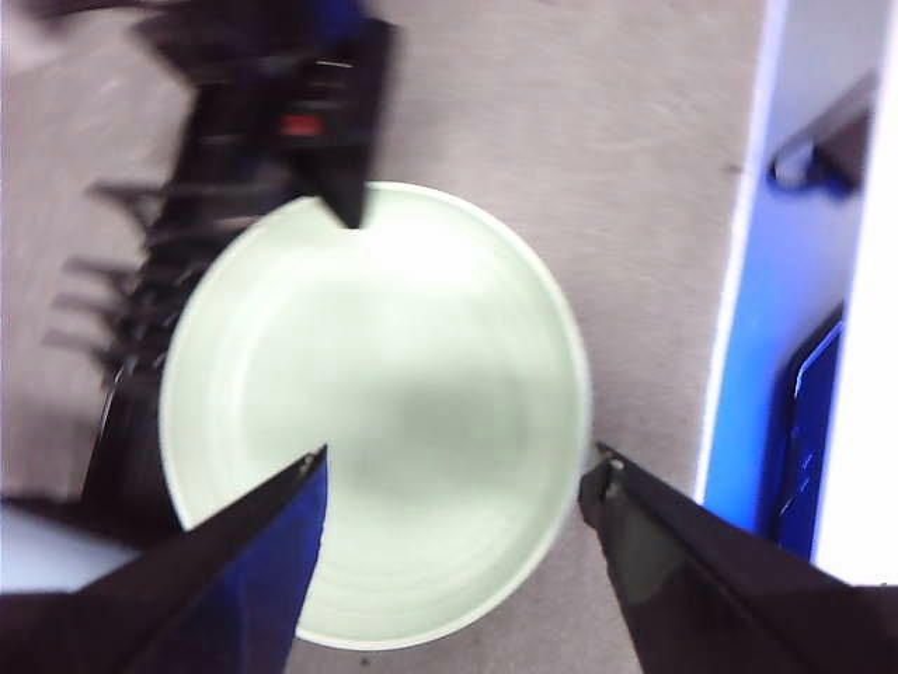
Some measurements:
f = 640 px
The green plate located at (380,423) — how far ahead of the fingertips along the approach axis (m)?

Around 0.166 meters.

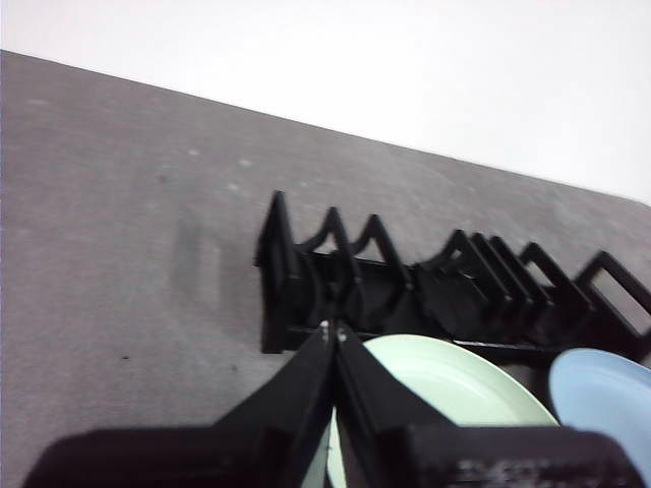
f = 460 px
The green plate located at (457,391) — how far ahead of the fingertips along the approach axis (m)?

Around 0.210 meters.

